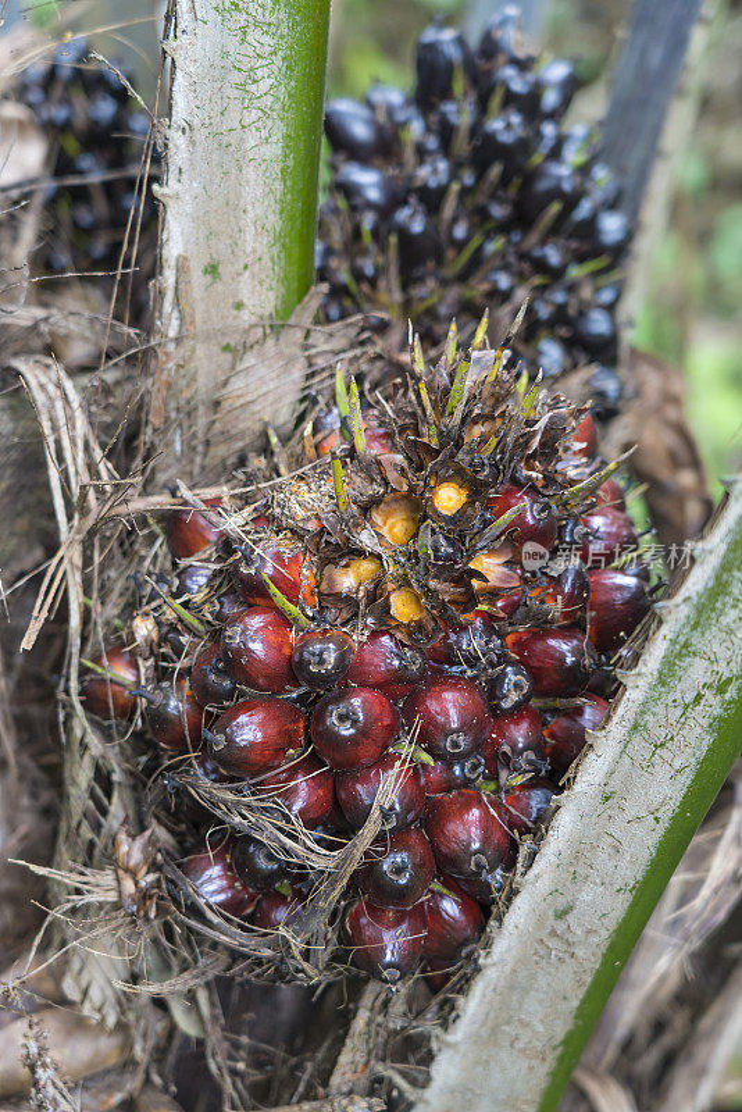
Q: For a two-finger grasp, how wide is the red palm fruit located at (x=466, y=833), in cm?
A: 2.8 centimeters
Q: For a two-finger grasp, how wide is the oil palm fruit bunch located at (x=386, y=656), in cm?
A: 23.7 centimeters
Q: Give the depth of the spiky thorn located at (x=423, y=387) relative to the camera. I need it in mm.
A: 456 millimeters
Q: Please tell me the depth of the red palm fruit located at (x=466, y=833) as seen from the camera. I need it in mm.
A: 432 millimeters
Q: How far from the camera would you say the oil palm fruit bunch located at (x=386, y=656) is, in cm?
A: 43.5 centimeters
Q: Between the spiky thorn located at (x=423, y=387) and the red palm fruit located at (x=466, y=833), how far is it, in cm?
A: 16.8 centimeters
